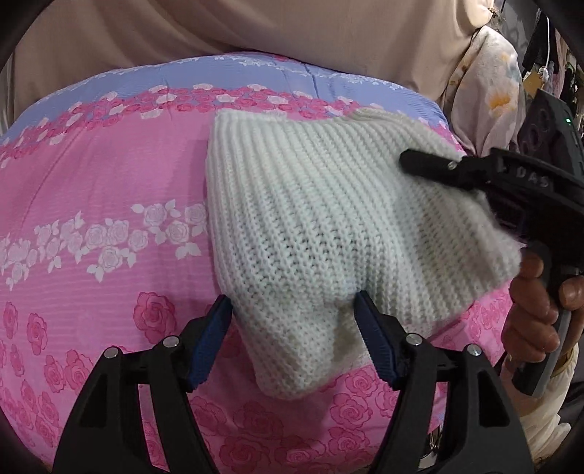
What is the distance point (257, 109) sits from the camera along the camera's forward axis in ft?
0.97

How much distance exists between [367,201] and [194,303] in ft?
0.47

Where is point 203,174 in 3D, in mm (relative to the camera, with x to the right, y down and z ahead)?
(-90, -67, 208)

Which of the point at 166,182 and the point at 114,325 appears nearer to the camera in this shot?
the point at 114,325

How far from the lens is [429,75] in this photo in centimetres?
48.6

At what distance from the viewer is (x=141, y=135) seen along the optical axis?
0.710 feet

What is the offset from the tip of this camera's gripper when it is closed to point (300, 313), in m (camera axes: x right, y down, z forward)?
(0.005, 0.004, -0.015)

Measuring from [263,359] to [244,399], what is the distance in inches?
1.62

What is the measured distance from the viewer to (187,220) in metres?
0.18

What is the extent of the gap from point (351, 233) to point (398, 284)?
0.04 m

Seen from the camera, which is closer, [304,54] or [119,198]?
[119,198]

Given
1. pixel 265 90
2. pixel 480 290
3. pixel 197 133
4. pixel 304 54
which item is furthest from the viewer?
pixel 304 54

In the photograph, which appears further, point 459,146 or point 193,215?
point 459,146

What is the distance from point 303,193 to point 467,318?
23.7cm

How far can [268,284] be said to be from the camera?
4.59 inches

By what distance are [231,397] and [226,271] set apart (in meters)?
0.09

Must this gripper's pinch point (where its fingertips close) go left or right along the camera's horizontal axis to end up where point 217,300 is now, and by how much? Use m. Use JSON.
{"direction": "left", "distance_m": 0.039}

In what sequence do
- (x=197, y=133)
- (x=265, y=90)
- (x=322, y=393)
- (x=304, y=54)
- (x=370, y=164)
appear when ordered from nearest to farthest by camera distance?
(x=322, y=393), (x=370, y=164), (x=197, y=133), (x=265, y=90), (x=304, y=54)

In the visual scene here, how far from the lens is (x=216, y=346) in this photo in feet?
0.29

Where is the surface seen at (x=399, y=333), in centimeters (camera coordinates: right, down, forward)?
(4.5, 3.9, 8.0)

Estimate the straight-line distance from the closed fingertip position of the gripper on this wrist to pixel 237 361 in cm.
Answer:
6.1

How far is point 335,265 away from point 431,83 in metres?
0.82

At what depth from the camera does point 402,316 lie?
0.402ft

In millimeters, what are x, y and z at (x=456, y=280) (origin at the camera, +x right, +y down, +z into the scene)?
(109, 27, 117)

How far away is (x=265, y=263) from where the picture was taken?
120 mm

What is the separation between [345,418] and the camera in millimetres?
125

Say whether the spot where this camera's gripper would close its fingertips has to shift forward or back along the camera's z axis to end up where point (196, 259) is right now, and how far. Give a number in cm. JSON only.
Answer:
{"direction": "forward", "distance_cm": 3.5}
